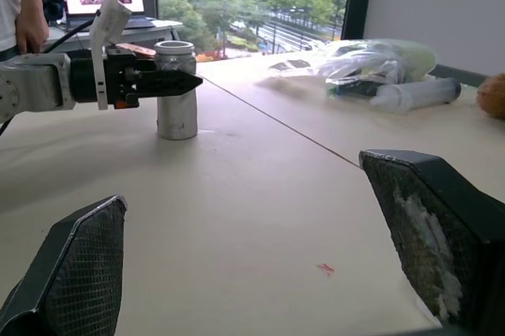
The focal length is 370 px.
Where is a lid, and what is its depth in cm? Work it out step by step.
Position in the image: (167, 48)
Opposite edges: (155, 47), (193, 47)
Size in pixels = 193 − 155 = 38 px
Real size ≈ 4.2 cm
Distance from the camera = focal length × real size / size in pixels = 370 × 4.2 / 38 = 40.9 cm
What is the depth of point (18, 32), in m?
0.913
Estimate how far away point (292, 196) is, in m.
0.356
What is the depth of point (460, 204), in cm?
6.3
